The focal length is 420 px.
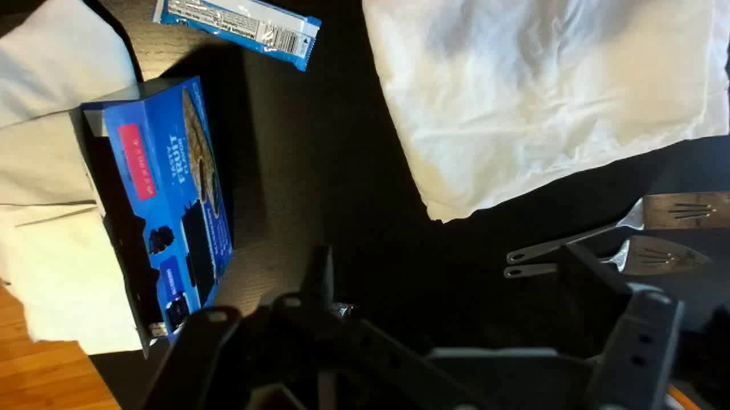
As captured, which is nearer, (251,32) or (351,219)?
(251,32)

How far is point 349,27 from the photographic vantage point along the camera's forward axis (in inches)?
16.12

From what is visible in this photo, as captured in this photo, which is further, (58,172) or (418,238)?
(418,238)

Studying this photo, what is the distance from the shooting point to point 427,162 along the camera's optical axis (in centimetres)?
44.9

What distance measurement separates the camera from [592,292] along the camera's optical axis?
13.5cm

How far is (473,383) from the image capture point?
0.085 meters

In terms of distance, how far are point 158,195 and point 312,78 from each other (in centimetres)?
20.5

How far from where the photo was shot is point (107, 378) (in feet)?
1.719

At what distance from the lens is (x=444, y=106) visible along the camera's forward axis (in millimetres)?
437

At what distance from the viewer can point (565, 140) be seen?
1.492 feet

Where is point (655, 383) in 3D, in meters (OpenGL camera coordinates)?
(0.053, -0.032, -0.077)

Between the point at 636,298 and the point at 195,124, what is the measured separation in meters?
0.355

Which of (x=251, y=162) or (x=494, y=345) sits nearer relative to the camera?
(x=251, y=162)

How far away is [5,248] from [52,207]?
0.228ft

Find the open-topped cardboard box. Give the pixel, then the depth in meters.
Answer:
(164, 205), 0.291 meters

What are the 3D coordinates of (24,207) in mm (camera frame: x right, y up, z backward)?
(-334, 1, -407)

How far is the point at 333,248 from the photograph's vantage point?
1.674 feet

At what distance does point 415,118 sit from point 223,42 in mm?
202
